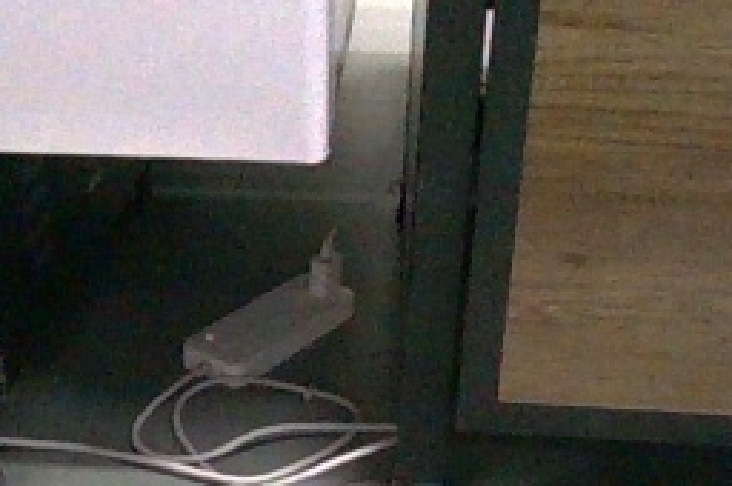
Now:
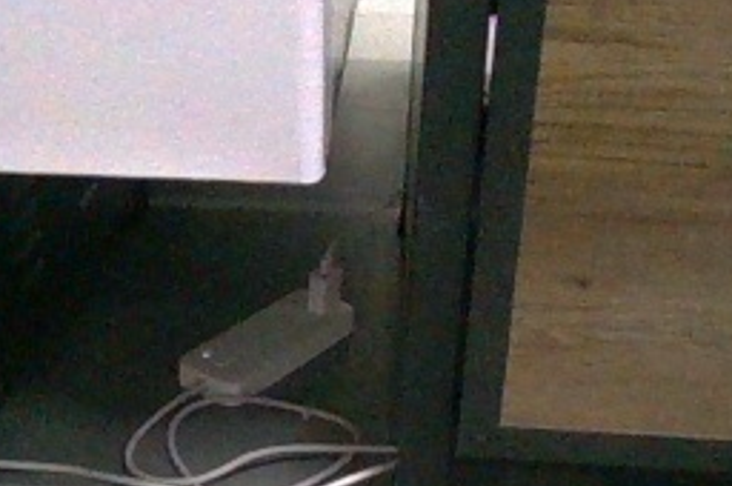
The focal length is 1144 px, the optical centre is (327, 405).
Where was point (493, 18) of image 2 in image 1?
[490, 7]
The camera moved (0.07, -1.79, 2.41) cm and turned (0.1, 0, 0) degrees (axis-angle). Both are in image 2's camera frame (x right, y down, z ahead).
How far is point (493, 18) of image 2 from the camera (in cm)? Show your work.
Match in image 1: (490, 7)
Lens distortion: small
Without the rotation = (490, 7) rotated by (-0.1, 0, 0) degrees = (490, 9)
Disparity in y = 9 − 18 = -9 px, too small to triangulate
Estimated depth ≈ 76.3 cm
